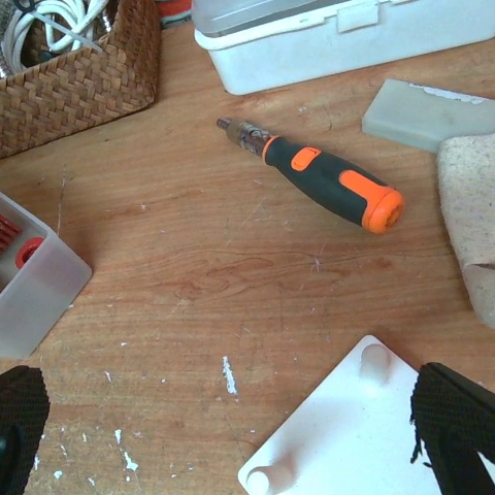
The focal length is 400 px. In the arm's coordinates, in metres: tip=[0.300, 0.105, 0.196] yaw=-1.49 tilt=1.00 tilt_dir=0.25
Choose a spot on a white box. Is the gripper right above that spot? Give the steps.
White box: at (342, 36)
Where the gripper would land: (306, 433)
Error right in the picture ≈ 0.063 m
Error up in the picture ≈ 0.298 m
Picture right, in the arm's axes = (cos(yaw), sin(yaw)) = (cos(-1.49), sin(-1.49)) = (0.081, -0.997)
Picture up, in the arm's axes = (-sin(yaw), cos(yaw)) = (0.997, 0.081)
Move = error right × picture right + error up × picture up = 0.063 × (0.081, -0.997) + 0.298 × (0.997, 0.081) = (0.302, -0.039) m
New position = tip + move = (0.300, 0.105) + (0.302, -0.039) = (0.602, 0.066) m
Length of the move = √(0.302² + (-0.039)²) = 0.305 m
Lined up (within 0.02 m)? 0.305 ≥ 0.02, so no
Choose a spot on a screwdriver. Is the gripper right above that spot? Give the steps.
Screwdriver: at (335, 183)
Where the gripper would land: (306, 433)
Error right in the picture ≈ 0.038 m
Error up in the picture ≈ 0.159 m
Picture right, in the arm's axes = (cos(yaw), sin(yaw)) = (cos(-1.49), sin(-1.49)) = (0.081, -0.997)
Picture up, in the arm's axes = (-sin(yaw), cos(yaw)) = (0.997, 0.081)
Move = error right × picture right + error up × picture up = 0.038 × (0.081, -0.997) + 0.159 × (0.997, 0.081) = (0.162, -0.025) m
New position = tip + move = (0.300, 0.105) + (0.162, -0.025) = (0.462, 0.080) m
Length of the move = √(0.162² + (-0.025)²) = 0.164 m
Lined up (within 0.02 m)? 0.164 ≥ 0.02, so no
